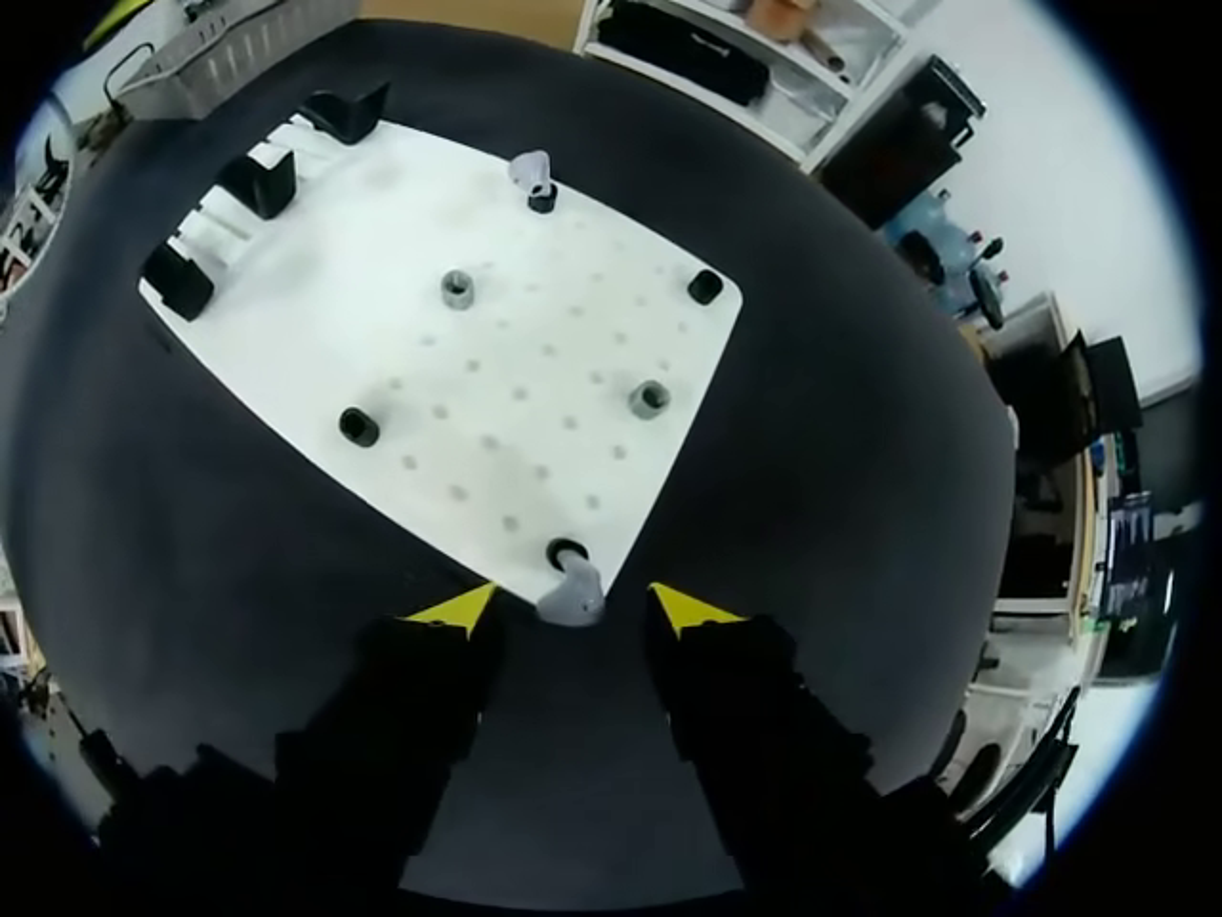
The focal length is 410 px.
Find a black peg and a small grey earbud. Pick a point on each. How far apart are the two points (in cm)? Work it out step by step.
Black peg: at (568, 556), depth ≈ 11.6 cm
Small grey earbud: at (568, 597), depth ≈ 10.0 cm
Offset across the image ≈ 0.6 cm
Depth offset = 11.6 - 10.0 = 1.6 cm
Distance = √(offset across the image² + depth offset²) = √(0.6² + 1.6²) = 1.7 cm
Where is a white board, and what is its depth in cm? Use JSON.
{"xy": [476, 383], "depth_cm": 13.7}
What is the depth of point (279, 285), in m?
0.125
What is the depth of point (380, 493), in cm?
12.3
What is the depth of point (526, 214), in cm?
15.4
